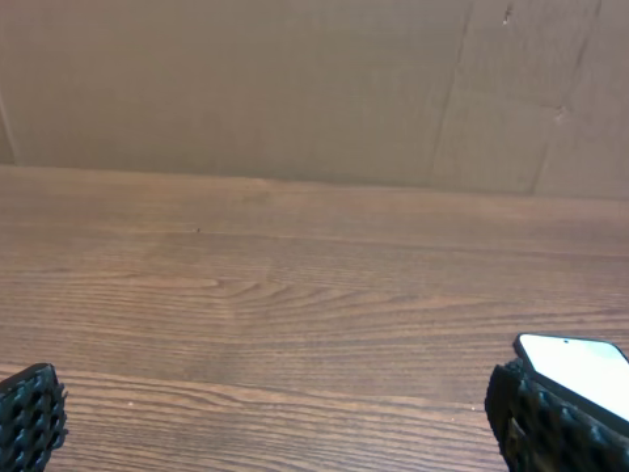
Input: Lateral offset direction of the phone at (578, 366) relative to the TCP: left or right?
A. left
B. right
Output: B. right
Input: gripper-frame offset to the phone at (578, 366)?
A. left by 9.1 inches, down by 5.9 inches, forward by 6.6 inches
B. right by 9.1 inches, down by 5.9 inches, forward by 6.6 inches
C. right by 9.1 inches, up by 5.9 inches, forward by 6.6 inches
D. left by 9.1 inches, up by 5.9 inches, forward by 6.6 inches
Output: B. right by 9.1 inches, down by 5.9 inches, forward by 6.6 inches
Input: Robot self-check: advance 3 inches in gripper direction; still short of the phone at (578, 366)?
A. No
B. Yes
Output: B. Yes
